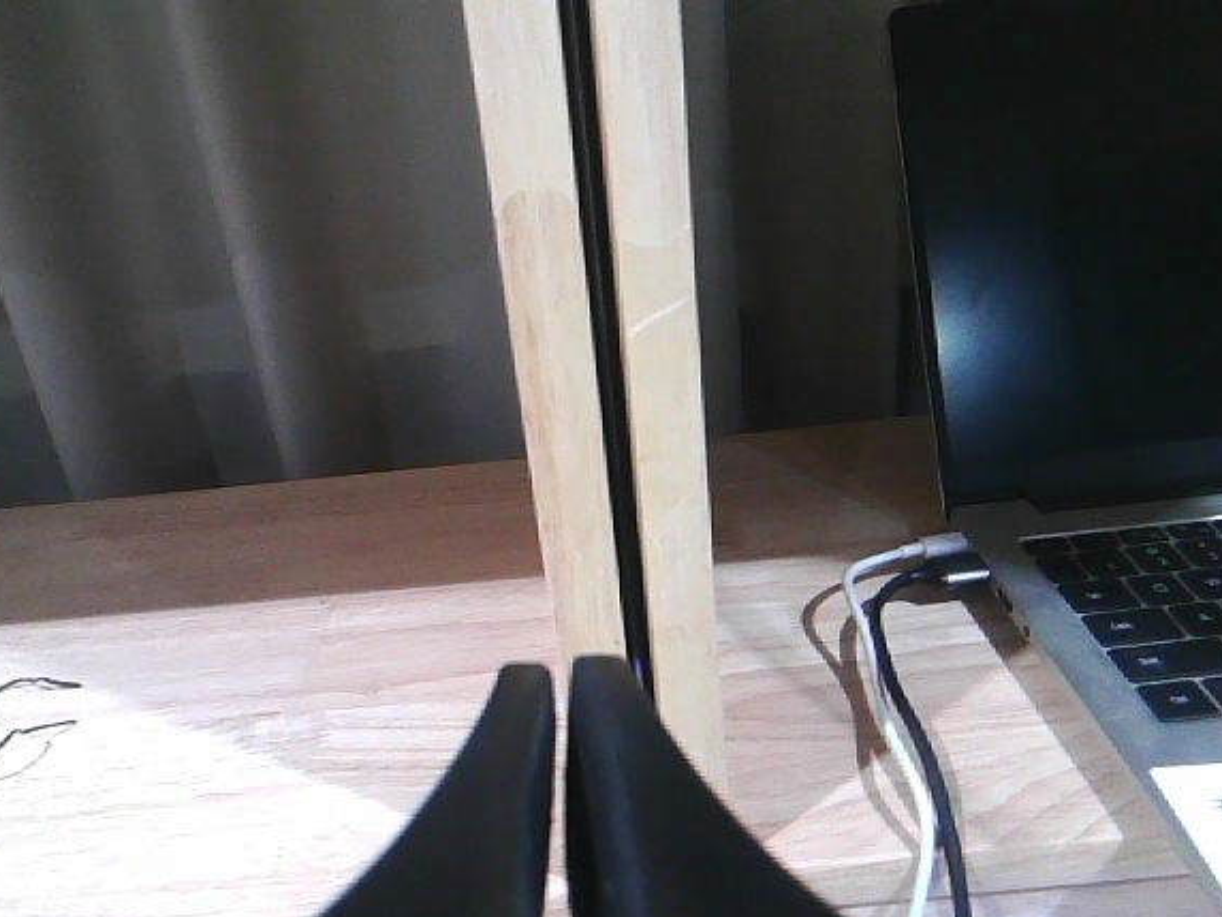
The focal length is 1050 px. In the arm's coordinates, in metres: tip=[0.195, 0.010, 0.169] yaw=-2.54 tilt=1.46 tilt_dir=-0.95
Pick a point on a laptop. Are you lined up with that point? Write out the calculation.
Laptop: at (1099, 281)
Spot straight below the gripper: below the picture
Gap right in the picture ~ 0.219 m
Gap up in the picture ~ 0.332 m
Picture right, in the arm's axes = (cos(yaw), sin(yaw)) = (cos(-2.54), sin(-2.54)) = (-0.824, -0.566)
Picture up, in the arm's axes = (-sin(yaw), cos(yaw)) = (0.566, -0.824)
Move = gap right * picture right + gap up * picture up = 0.219 * (-0.824, -0.566) + 0.332 * (0.566, -0.824) = (0.007, -0.398) m
Target = tip + move = (0.195, 0.010) + (0.007, -0.398) = (0.202, -0.388) m
Distance to move = sqrt(0.007**2 + (-0.398)**2) = 0.398 m
Lined up (within 0.02 m)? 0.398 >= 0.02, so no
